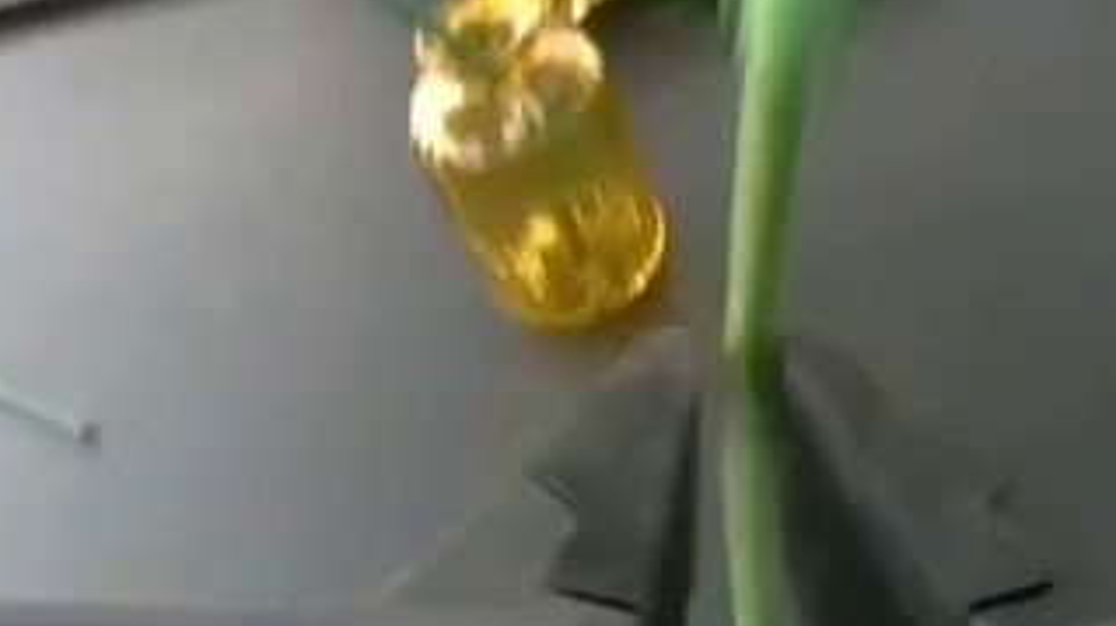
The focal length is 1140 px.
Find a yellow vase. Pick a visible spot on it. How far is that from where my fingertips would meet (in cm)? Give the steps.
Where the fingertips would meet: at (745, 391), depth ≈ 11.0 cm
Yellow vase: at (519, 131), depth ≈ 31.1 cm
Forward = object depth - fingertip depth = 31.1 - 11.0 = 20.1 cm
Right of the fingertips ≈ -4.3 cm
Down from the fingertips ≈ -3.6 cm
Straight-line distance = √(forward² + right² + down²) = √(20.1² + (-4.3)² + (-3.6)²) = 20.9 cm
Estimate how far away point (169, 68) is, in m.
0.524
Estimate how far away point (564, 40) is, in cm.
32.1
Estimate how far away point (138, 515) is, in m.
0.346
